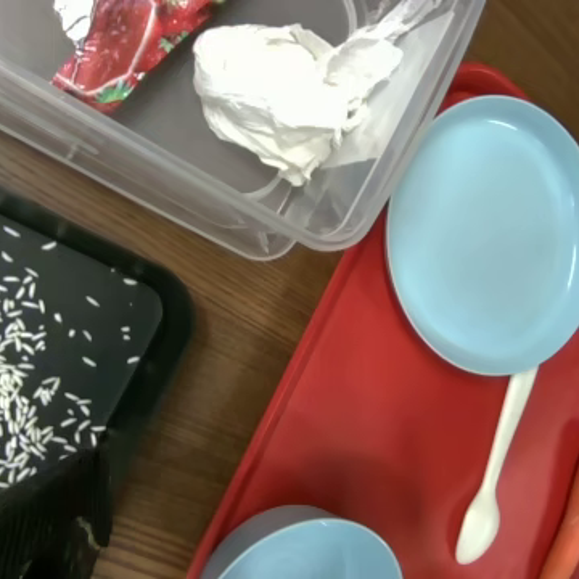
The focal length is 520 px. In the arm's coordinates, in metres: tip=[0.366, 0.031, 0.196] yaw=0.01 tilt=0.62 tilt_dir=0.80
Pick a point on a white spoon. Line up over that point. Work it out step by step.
White spoon: at (480, 529)
Where the gripper would land: (194, 343)
Error right in the image ≈ 0.192 m
Error up in the image ≈ -0.141 m
Image right, in the arm's axes = (cos(yaw), sin(yaw)) = (cos(0.01), sin(0.01)) = (1.000, 0.010)
Image up, in the arm's axes = (-sin(yaw), cos(yaw)) = (-0.010, 1.000)
Move = error right * image right + error up * image up = 0.192 * (1.000, 0.010) + (-0.141) * (-0.010, 1.000) = (0.193, -0.139) m
New position = tip + move = (0.366, 0.031) + (0.193, -0.139) = (0.559, -0.108) m
Length of the move = sqrt(0.193^2 + (-0.139)^2) = 0.238 m
Already lined up (within 0.02 m)? 0.238 >= 0.02, so no
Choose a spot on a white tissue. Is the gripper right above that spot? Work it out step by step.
White tissue: at (287, 86)
Where the gripper would land: (194, 343)
Error right in the image ≈ 0.033 m
Error up in the image ≈ 0.125 m
Image right, in the arm's axes = (cos(yaw), sin(yaw)) = (cos(0.01), sin(0.01)) = (1.000, 0.010)
Image up, in the arm's axes = (-sin(yaw), cos(yaw)) = (-0.010, 1.000)
Move = error right * image right + error up * image up = 0.033 * (1.000, 0.010) + 0.125 * (-0.010, 1.000) = (0.032, 0.125) m
New position = tip + move = (0.366, 0.031) + (0.032, 0.125) = (0.398, 0.156) m
Length of the move = sqrt(0.032^2 + 0.125^2) = 0.129 m
Lined up (within 0.02 m)? 0.129 >= 0.02, so no
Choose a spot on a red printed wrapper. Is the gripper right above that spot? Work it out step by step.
Red printed wrapper: at (139, 26)
Where the gripper would land: (194, 343)
Error right in the image ≈ -0.028 m
Error up in the image ≈ 0.154 m
Image right, in the arm's axes = (cos(yaw), sin(yaw)) = (cos(0.01), sin(0.01)) = (1.000, 0.010)
Image up, in the arm's axes = (-sin(yaw), cos(yaw)) = (-0.010, 1.000)
Move = error right * image right + error up * image up = -0.028 * (1.000, 0.010) + 0.154 * (-0.010, 1.000) = (-0.030, 0.154) m
New position = tip + move = (0.366, 0.031) + (-0.030, 0.154) = (0.336, 0.185) m
Length of the move = sqrt((-0.030)^2 + 0.154^2) = 0.157 m
Lined up (within 0.02 m)? 0.157 >= 0.02, so no
